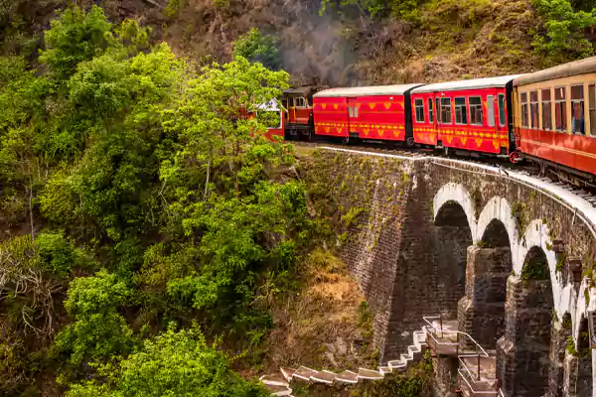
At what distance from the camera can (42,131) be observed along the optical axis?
128 feet

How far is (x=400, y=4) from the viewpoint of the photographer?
149 ft

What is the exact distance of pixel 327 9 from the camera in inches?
1913

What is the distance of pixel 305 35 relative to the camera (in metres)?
49.0

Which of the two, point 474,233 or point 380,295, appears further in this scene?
point 380,295

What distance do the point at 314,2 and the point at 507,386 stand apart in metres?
35.2

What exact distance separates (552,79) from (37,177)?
25211 millimetres

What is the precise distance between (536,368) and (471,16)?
27.6m

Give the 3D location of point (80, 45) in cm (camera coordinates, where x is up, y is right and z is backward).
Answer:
(740, -1047, -3947)

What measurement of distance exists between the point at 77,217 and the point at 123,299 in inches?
238

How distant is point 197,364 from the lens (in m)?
23.4

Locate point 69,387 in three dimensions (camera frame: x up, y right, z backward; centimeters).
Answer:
(-683, -826, -2953)

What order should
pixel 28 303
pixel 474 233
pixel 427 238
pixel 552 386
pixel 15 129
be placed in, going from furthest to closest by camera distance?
pixel 15 129 > pixel 28 303 > pixel 427 238 > pixel 474 233 > pixel 552 386

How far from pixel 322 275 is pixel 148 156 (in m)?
10.5

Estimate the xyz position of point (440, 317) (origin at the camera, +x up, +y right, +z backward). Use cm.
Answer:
(-360, 433, -2486)

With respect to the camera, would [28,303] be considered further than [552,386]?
Yes

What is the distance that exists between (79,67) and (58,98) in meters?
4.73

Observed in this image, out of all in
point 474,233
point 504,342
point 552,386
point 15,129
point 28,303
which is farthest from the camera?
point 15,129

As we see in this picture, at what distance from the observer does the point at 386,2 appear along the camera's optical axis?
151ft

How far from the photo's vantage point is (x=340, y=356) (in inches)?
1033

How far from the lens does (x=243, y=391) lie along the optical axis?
24.2 m

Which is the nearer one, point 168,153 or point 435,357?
point 435,357

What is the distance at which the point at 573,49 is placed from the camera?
38594 millimetres
